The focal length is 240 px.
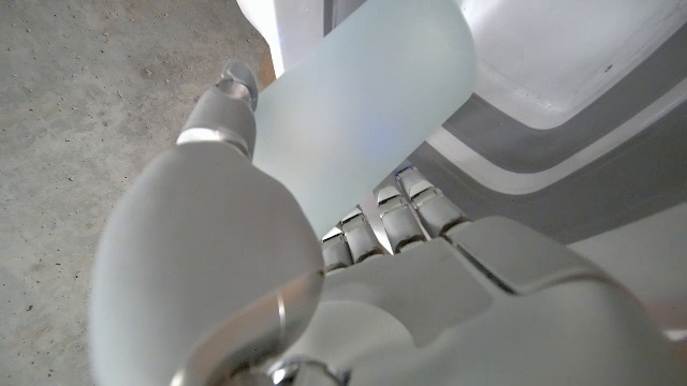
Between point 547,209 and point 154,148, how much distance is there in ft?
2.62

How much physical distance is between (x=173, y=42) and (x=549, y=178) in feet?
2.85

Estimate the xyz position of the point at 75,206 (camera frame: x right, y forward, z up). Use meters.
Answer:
(-0.621, 0.565, -0.015)

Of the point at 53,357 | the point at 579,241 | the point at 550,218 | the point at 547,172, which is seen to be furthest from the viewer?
the point at 53,357

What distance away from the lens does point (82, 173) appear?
57.2 cm

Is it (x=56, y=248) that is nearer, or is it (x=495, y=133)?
(x=495, y=133)

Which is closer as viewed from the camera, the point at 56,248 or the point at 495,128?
the point at 495,128

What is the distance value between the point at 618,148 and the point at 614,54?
10.4 cm

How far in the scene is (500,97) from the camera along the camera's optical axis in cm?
24.3

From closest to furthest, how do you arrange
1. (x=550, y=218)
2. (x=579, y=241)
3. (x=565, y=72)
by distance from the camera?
(x=579, y=241)
(x=550, y=218)
(x=565, y=72)

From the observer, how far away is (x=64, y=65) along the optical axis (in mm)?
563

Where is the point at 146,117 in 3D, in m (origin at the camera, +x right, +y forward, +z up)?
(-0.505, 0.629, 0.199)

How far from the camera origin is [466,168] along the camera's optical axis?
22.1cm

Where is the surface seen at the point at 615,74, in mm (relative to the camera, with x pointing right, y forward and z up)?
(214, 184, 89)

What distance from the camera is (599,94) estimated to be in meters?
0.19

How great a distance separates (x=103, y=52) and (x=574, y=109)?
3.012 ft

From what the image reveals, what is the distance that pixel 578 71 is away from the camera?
0.668 ft

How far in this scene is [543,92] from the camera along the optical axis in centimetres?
22.6

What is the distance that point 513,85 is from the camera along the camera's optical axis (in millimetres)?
239

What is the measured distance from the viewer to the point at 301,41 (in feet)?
0.58

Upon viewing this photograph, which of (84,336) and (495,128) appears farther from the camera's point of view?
(84,336)

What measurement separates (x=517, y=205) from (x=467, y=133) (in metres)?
0.08
